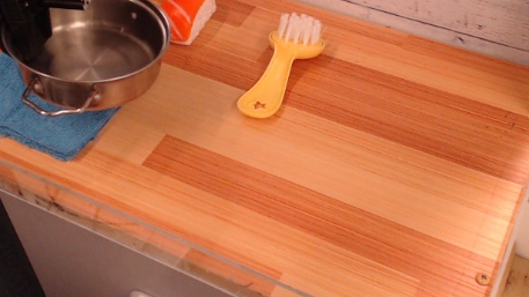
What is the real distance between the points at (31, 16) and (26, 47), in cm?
2.7
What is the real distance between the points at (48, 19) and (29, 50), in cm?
2.4
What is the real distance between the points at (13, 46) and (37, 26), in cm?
2.2
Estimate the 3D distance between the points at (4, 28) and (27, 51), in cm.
2.0
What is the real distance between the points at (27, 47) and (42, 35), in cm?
1.6
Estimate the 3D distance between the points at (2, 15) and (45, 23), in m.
0.028
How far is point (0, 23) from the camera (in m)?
0.436
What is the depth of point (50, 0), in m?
0.420
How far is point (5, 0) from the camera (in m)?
0.416
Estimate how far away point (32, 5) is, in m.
0.424
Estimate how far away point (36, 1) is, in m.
0.424
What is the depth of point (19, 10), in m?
0.419
